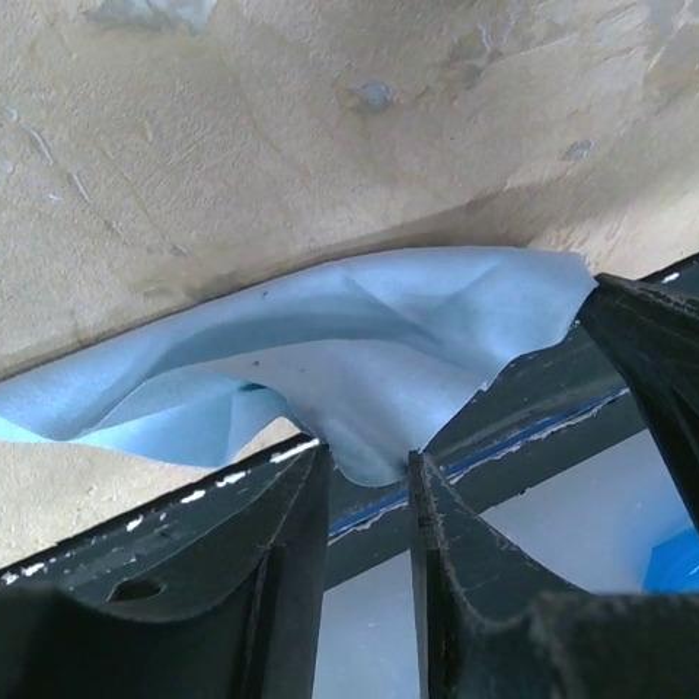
Prompt: Estimate how far the light blue cloth at (358, 345) sits to the left or right of the gripper tips. Use cm.
Response: 0.3 cm left

